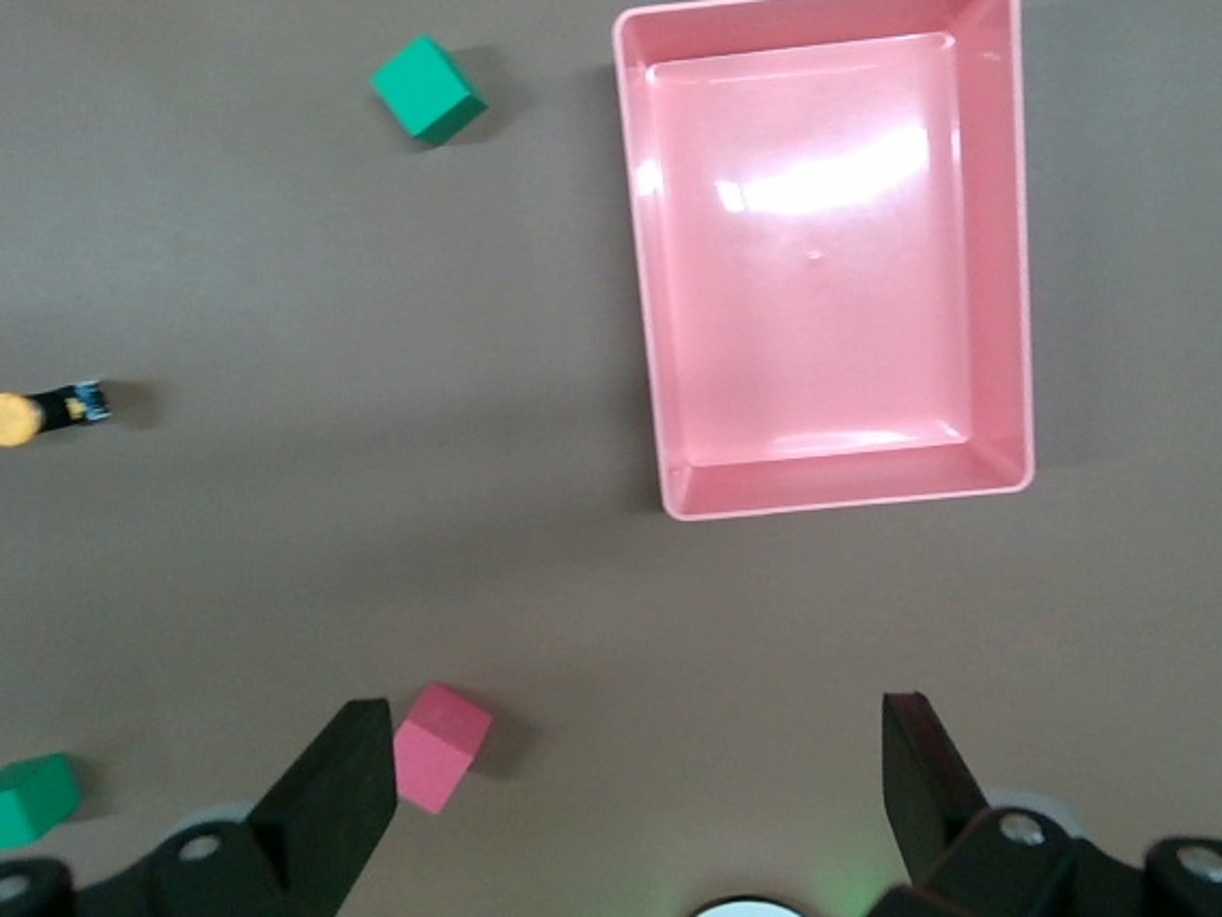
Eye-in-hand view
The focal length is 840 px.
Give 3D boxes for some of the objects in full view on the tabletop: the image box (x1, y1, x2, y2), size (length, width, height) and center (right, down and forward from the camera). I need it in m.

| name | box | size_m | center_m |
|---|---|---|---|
| green cube | [372, 37, 486, 146] | [0.054, 0.053, 0.050] | [-0.122, -0.253, 0.576] |

